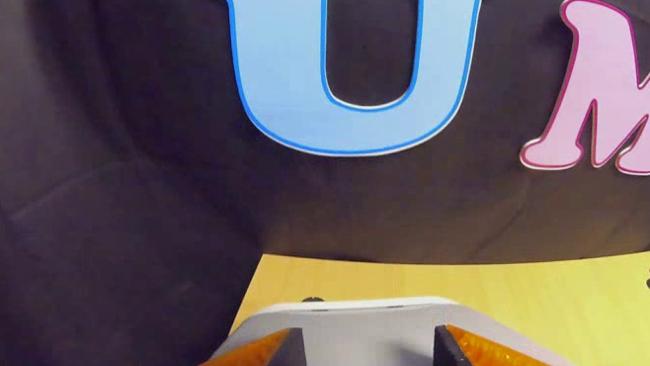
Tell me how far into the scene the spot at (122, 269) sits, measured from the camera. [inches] 21.6 inches
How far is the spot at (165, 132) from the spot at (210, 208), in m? 0.184 meters
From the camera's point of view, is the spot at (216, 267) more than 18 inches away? yes
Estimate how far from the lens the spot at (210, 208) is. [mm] 556 millimeters
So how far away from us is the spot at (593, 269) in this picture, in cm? 55.5 centimeters
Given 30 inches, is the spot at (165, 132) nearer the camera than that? yes
